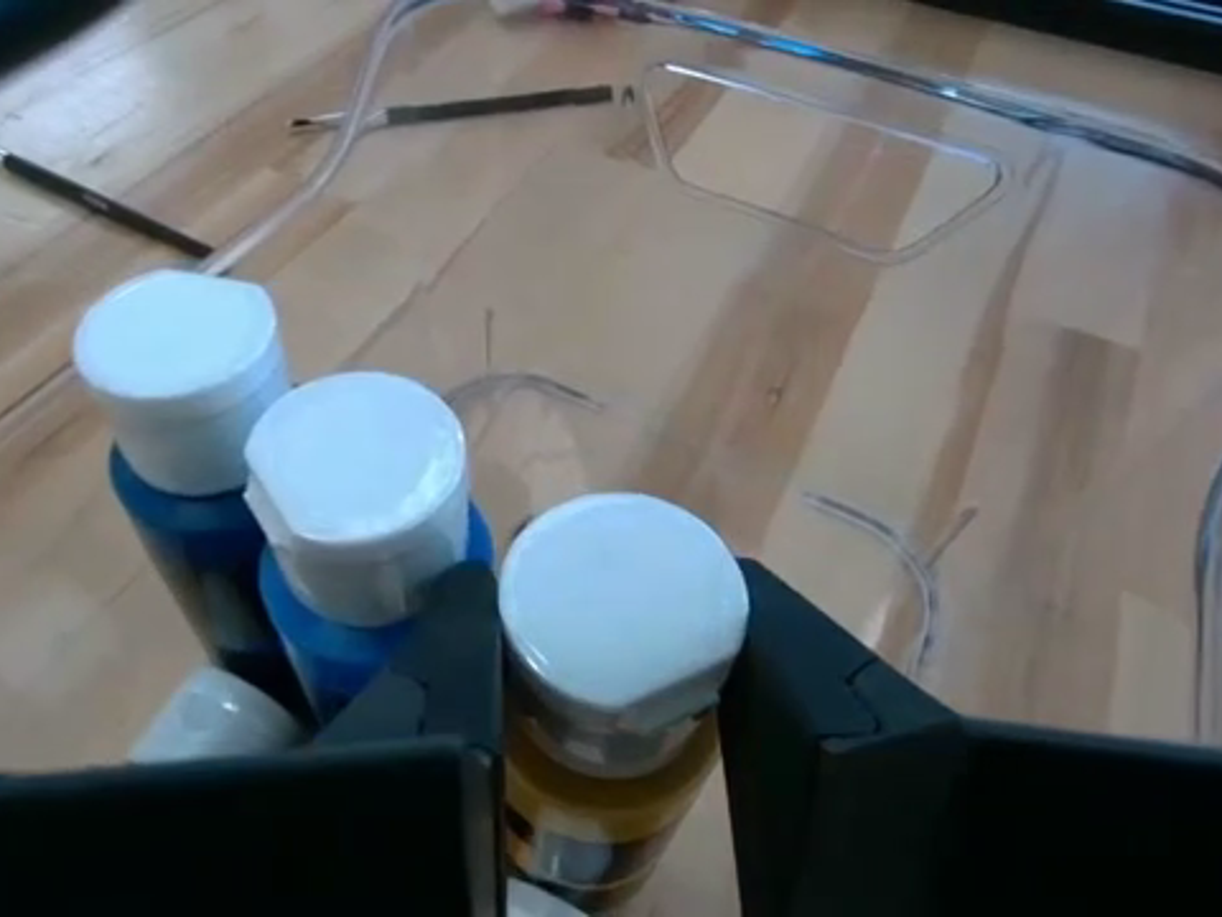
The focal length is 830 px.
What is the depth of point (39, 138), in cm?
32.1
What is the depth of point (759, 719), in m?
0.08
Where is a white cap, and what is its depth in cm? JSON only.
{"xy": [179, 352], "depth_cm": 10.9}
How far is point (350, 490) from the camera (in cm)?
9.6
